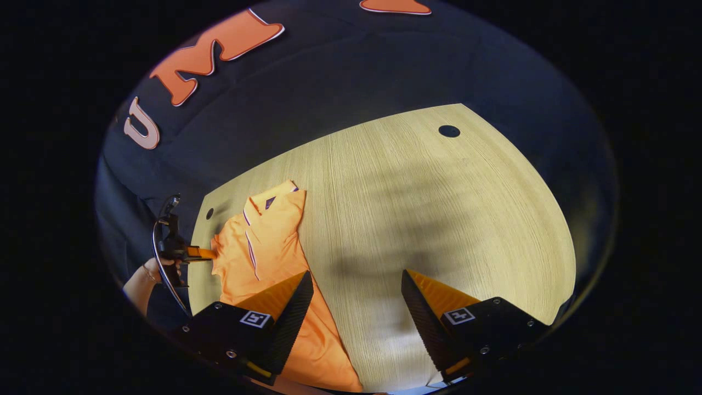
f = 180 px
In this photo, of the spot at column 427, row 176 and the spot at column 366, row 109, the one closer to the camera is the spot at column 427, row 176.
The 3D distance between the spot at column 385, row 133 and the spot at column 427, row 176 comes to 193 millimetres.
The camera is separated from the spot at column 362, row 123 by 472 millimetres.
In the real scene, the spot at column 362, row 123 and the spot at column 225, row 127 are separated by 398 millimetres, point to point.
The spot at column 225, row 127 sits 355 millimetres from the camera.
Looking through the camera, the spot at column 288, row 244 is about 307 millimetres away.
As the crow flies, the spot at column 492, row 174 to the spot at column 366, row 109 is 360 millimetres.
